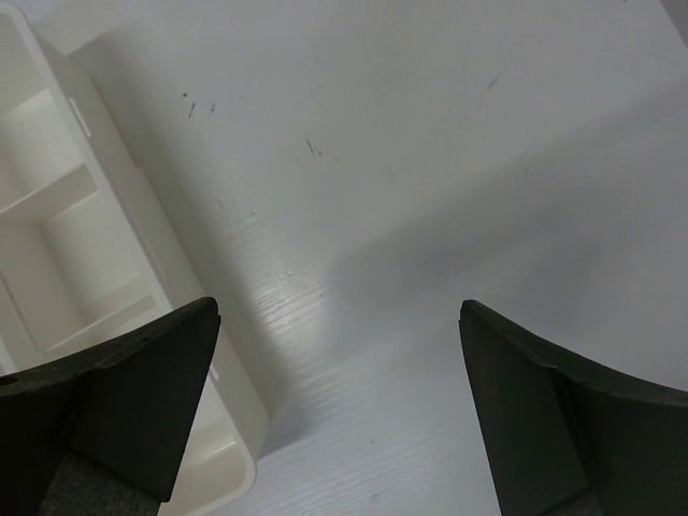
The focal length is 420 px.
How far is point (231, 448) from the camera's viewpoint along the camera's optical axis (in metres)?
0.27

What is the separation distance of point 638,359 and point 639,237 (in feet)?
0.24

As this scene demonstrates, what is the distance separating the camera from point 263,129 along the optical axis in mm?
275

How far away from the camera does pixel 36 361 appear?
232 millimetres

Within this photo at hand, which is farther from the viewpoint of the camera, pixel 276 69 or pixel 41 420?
pixel 276 69

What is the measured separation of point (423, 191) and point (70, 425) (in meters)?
0.23

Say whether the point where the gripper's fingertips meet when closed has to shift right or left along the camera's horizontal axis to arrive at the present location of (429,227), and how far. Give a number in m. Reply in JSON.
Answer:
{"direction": "right", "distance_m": 0.053}

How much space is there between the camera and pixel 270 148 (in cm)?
27.4

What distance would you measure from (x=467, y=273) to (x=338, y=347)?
0.09 meters

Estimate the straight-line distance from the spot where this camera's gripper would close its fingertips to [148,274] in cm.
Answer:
12.0

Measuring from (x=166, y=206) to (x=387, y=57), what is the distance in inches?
6.87

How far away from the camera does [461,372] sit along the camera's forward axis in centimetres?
26.2

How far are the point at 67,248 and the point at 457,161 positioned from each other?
0.26 meters

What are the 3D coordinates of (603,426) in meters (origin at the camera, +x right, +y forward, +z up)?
(0.038, 0.063, -0.026)

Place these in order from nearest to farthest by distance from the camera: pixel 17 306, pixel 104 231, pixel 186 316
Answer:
1. pixel 186 316
2. pixel 17 306
3. pixel 104 231

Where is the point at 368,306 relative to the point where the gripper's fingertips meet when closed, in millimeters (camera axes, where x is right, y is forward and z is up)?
(15, 118, -14)

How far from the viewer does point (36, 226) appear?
0.28m

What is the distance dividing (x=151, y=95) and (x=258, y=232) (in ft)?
0.39

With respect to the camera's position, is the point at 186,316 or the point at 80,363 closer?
the point at 80,363

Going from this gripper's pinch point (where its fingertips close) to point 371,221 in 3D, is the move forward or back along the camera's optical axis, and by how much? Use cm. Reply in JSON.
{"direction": "forward", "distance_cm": 11.9}

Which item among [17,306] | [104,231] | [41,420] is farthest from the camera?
[104,231]

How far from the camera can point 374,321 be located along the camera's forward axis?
10.51 inches

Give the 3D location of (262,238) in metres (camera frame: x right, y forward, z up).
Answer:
(-0.059, 0.274, 0.011)

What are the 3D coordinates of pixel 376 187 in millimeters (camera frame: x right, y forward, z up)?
(15, 268, 43)

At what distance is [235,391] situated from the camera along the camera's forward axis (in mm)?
240

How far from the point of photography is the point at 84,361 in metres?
0.09

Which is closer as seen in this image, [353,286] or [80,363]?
[80,363]
